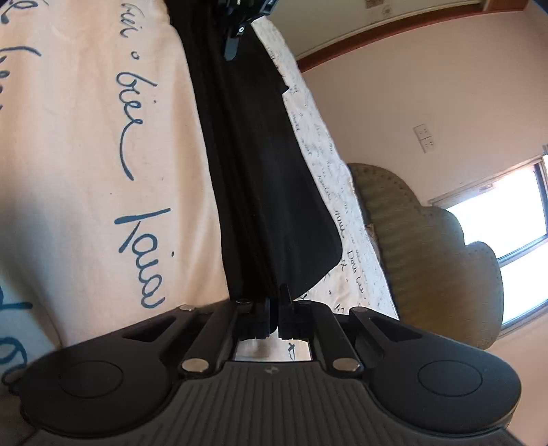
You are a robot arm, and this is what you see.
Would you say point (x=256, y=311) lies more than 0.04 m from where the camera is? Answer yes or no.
yes

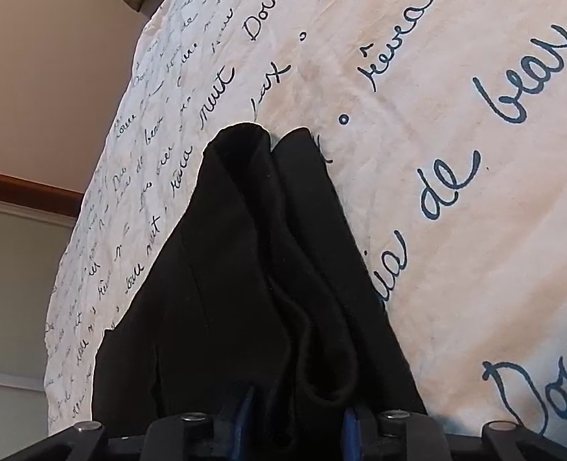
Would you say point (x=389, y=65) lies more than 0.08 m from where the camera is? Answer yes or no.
yes

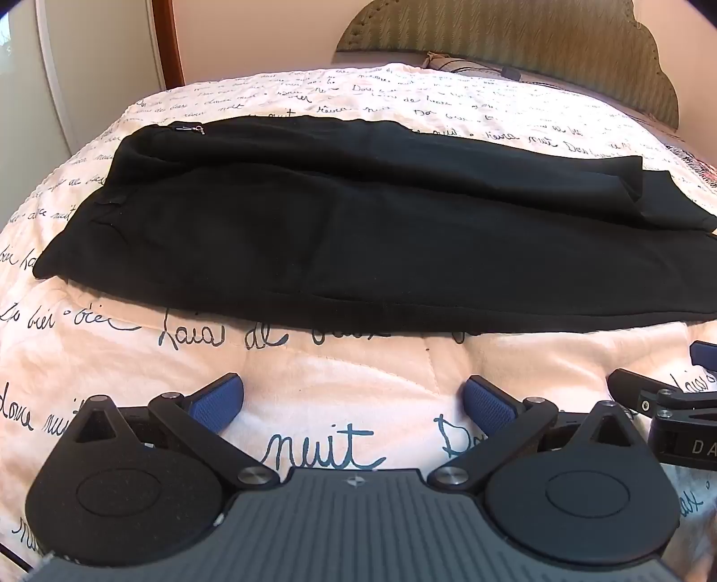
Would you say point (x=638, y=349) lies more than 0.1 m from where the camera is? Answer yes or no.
yes

